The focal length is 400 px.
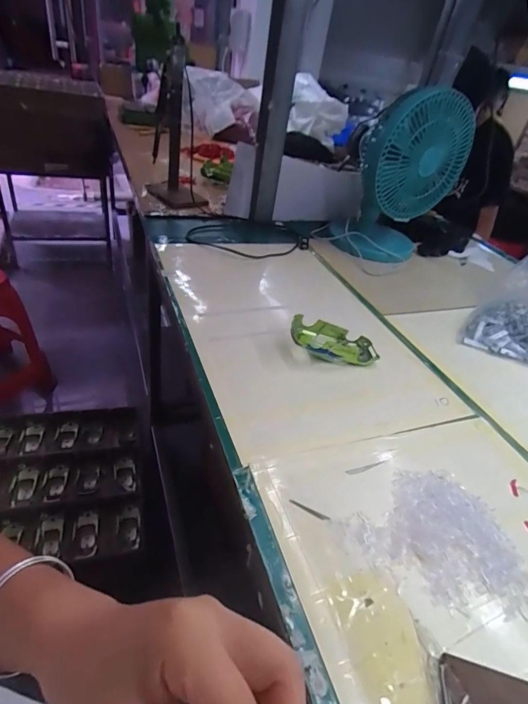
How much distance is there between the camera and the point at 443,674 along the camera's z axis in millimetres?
280

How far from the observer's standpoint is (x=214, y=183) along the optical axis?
109.6 centimetres

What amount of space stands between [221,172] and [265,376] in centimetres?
80.1

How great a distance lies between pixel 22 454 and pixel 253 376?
835mm

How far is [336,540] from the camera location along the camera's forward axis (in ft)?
1.167

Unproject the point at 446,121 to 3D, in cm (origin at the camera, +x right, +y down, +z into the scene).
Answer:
(33.4, -42.1, 73.8)

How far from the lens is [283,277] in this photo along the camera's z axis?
29.10 inches

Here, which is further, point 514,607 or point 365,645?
point 514,607

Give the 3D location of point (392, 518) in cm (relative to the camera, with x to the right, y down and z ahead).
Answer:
(12.0, 15.6, 37.9)

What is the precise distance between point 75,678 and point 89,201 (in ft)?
9.302

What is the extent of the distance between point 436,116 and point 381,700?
832 millimetres

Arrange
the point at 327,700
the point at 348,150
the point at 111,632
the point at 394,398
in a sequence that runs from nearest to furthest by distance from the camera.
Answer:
1. the point at 111,632
2. the point at 327,700
3. the point at 394,398
4. the point at 348,150

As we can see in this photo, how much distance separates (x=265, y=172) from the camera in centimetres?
86.7

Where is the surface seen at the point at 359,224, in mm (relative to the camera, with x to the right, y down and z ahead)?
(214, -286, 904)

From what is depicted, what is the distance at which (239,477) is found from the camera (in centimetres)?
39.3

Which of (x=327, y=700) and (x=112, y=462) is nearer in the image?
(x=327, y=700)

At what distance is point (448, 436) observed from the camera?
0.481 m

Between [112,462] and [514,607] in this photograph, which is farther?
[112,462]

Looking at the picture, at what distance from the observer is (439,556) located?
35.4 cm

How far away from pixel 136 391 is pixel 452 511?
1.526m

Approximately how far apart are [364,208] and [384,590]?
2.494 ft

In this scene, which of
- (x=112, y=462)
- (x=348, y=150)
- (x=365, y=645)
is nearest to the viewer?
(x=365, y=645)

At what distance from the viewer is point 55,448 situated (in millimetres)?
1091
